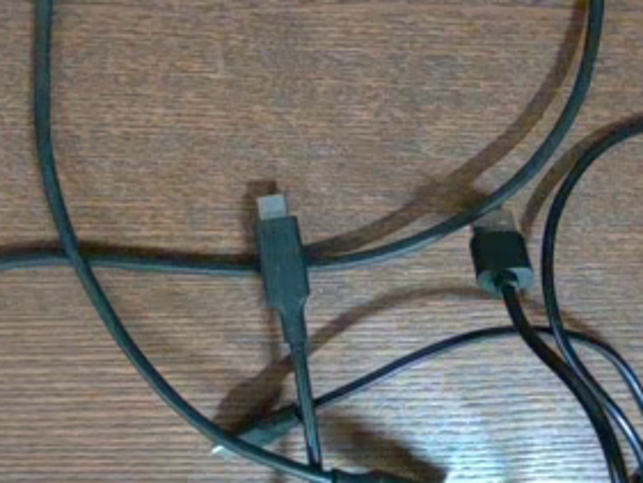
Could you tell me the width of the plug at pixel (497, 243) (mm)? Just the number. 15
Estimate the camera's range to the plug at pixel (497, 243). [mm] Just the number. 206
